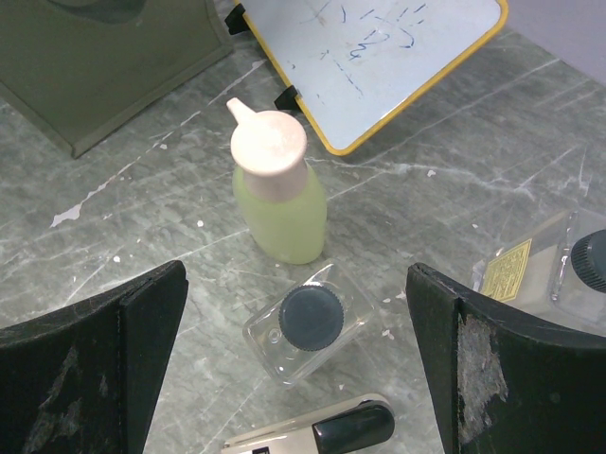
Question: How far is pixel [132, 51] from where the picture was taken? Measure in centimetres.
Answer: 41.0 centimetres

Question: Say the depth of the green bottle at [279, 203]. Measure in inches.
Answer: 10.5 inches

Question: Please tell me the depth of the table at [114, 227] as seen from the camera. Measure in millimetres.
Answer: 408 millimetres

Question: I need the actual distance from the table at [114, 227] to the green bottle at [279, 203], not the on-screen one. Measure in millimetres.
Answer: 241 millimetres

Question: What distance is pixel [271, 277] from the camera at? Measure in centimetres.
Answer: 38.8 centimetres

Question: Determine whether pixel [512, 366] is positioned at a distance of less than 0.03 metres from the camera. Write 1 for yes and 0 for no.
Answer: 0

